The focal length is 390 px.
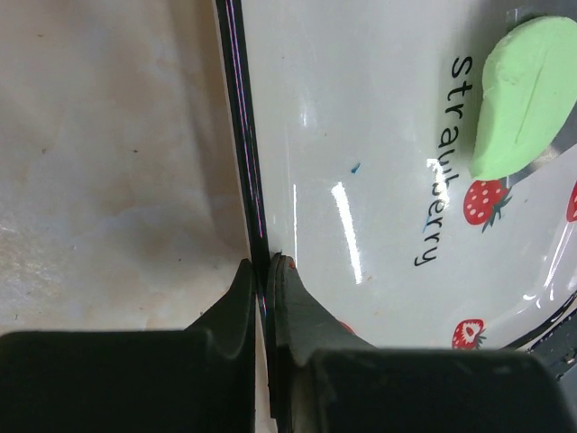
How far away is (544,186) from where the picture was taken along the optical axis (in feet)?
0.78

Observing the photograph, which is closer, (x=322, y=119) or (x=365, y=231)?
(x=322, y=119)

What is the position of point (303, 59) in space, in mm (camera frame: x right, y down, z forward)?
(5, -51, 126)

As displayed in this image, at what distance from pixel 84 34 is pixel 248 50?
45 mm

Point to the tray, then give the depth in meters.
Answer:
(351, 135), 0.150 meters

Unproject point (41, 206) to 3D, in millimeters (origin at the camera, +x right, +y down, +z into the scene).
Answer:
(-73, -3, 110)

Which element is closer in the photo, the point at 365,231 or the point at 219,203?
the point at 219,203

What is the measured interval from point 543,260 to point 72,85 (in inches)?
12.34

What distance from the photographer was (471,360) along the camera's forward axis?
3.5cm

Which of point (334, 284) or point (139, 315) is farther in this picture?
point (334, 284)

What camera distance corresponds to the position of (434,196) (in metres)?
0.19

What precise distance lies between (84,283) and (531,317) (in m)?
0.34

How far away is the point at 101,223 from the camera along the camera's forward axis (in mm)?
121

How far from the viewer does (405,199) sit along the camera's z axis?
7.20 inches

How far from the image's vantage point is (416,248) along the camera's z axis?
0.20m

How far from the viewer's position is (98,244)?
0.12 meters

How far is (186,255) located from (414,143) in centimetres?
10.5

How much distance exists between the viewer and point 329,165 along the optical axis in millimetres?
152
